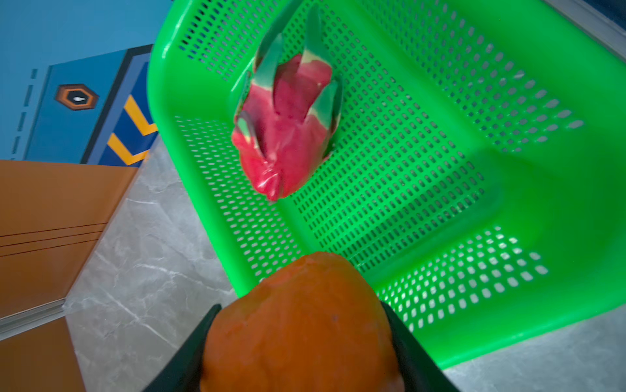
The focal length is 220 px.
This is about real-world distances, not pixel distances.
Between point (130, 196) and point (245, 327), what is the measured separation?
0.539 m

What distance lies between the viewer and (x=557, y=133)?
0.127m

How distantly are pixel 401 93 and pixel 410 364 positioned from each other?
0.716 feet

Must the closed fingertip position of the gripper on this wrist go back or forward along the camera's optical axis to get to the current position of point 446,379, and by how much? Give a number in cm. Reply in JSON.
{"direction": "back", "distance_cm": 3.6}

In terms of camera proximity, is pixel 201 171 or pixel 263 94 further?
pixel 201 171

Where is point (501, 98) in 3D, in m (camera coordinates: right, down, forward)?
(0.130, -0.057, 0.146)

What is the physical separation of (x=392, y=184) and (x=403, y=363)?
176 millimetres

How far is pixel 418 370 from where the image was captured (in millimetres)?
62

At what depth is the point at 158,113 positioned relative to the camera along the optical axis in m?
0.253

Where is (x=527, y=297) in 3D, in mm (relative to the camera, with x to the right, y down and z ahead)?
(117, 53, 115)

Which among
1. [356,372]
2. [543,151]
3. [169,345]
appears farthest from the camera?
[169,345]

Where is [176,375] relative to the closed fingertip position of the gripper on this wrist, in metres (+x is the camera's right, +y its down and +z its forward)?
(-0.035, -0.002, -0.034)

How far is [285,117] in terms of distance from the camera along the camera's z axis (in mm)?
183

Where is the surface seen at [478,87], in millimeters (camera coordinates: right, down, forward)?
(124, -68, 157)

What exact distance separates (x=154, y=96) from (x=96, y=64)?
0.147m

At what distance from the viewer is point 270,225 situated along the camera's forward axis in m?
0.255

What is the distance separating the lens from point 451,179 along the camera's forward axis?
0.666 feet

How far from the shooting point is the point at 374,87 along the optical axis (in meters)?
0.232

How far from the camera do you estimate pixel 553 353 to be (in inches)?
6.98

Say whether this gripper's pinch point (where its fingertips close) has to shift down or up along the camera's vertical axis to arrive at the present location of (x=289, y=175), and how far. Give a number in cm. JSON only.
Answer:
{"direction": "up", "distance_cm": 6.2}

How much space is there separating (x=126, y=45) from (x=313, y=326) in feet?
1.397

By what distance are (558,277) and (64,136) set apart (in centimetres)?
58.7

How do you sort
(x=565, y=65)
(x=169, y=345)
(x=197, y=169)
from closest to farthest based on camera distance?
(x=565, y=65) → (x=197, y=169) → (x=169, y=345)

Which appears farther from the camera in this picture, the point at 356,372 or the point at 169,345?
the point at 169,345

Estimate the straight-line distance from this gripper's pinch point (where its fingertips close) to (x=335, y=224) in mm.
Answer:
164

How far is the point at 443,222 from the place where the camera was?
0.207m

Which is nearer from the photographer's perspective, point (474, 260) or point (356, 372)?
point (356, 372)
